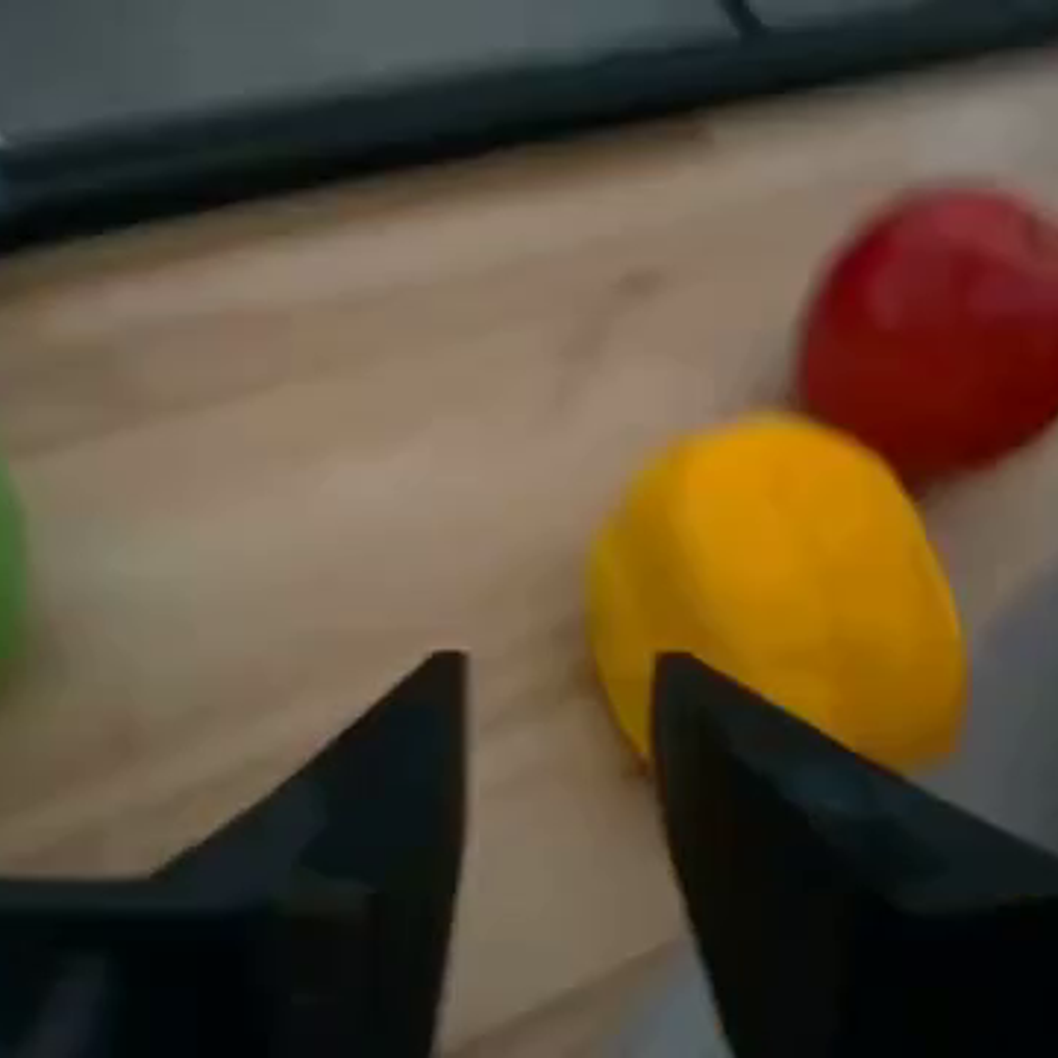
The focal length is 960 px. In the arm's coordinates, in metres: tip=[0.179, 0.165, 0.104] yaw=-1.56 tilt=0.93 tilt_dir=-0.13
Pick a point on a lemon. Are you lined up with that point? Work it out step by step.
Lemon: at (780, 589)
Spot straight below the gripper: (427, 922)
Error right in the image ≈ 0.064 m
Error up in the image ≈ 0.055 m
Image right, in the arm's axes = (cos(yaw), sin(yaw)) = (cos(-1.56), sin(-1.56)) = (0.011, -1.000)
Image up, in the arm's axes = (-sin(yaw), cos(yaw)) = (1.000, 0.011)
Move = error right * image right + error up * image up = 0.064 * (0.011, -1.000) + 0.055 * (1.000, 0.011) = (0.056, -0.063) m
Goal = tip + move = (0.179, 0.165) + (0.056, -0.063) = (0.235, 0.102) m
Distance to move = sqrt(0.056^2 + (-0.063)^2) = 0.084 m
Lined up (within 0.02 m)? 0.084 >= 0.02, so no
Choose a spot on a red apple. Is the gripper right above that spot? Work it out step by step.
Red apple: at (953, 318)
Spot straight below the gripper: (427, 922)
Error right in the image ≈ 0.129 m
Error up in the image ≈ 0.145 m
Image right, in the arm's axes = (cos(yaw), sin(yaw)) = (cos(-1.56), sin(-1.56)) = (0.011, -1.000)
Image up, in the arm's axes = (-sin(yaw), cos(yaw)) = (1.000, 0.011)
Move = error right * image right + error up * image up = 0.129 * (0.011, -1.000) + 0.145 * (1.000, 0.011) = (0.146, -0.127) m
Goal = tip + move = (0.179, 0.165) + (0.146, -0.127) = (0.325, 0.038) m
Distance to move = sqrt(0.146^2 + (-0.127)^2) = 0.194 m
Lined up (within 0.02 m)? 0.194 >= 0.02, so no
